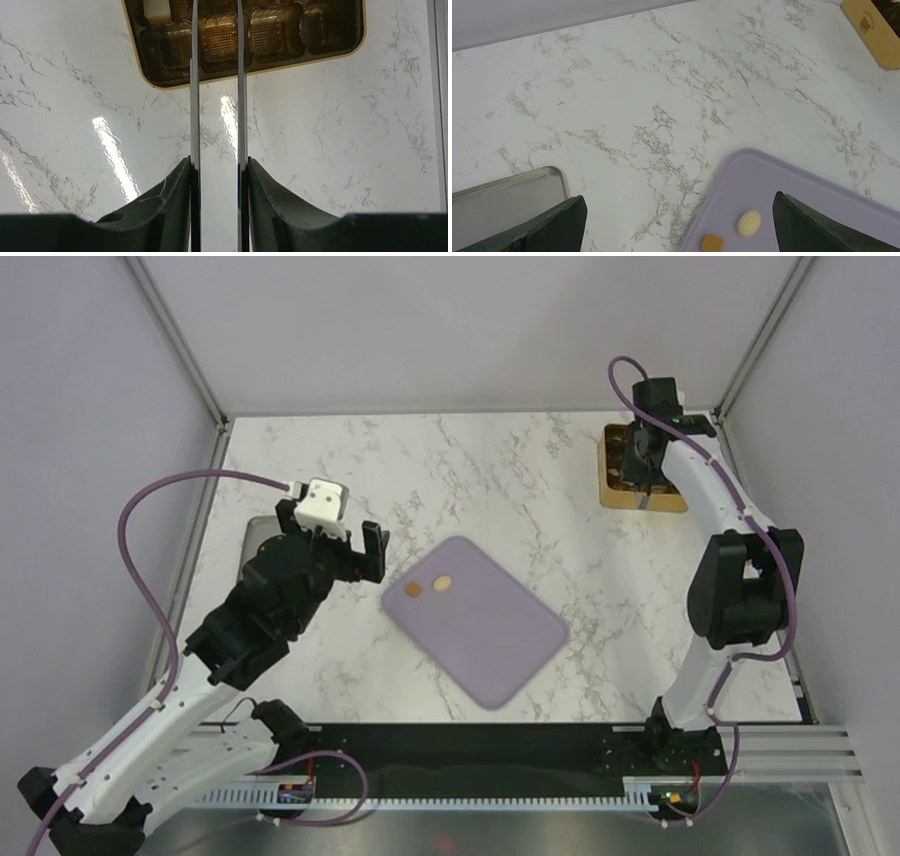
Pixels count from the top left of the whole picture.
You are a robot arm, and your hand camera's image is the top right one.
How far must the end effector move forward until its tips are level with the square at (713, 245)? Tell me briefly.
Close to 101 millimeters.
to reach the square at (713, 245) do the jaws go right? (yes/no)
Yes
